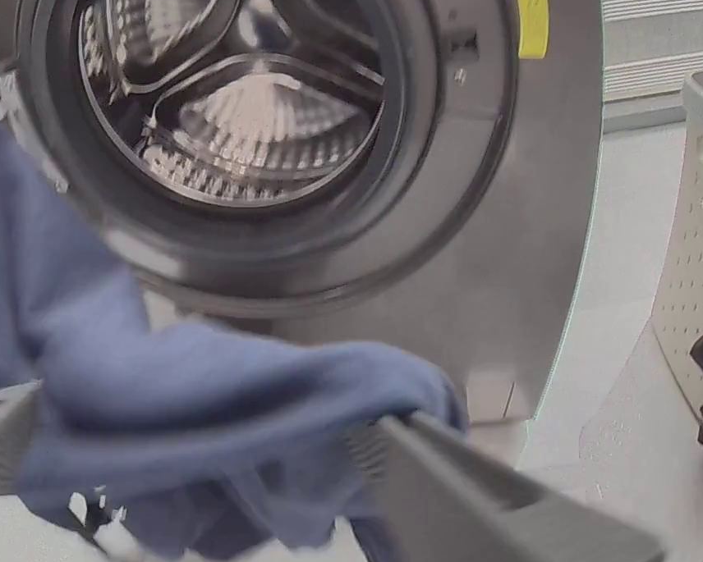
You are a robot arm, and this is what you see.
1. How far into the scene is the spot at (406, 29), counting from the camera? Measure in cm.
25.5
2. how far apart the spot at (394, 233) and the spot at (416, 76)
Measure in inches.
5.1
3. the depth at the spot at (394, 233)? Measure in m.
0.363
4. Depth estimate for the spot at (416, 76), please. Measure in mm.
276
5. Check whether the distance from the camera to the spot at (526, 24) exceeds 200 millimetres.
Yes
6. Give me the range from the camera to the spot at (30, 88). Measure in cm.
27.3
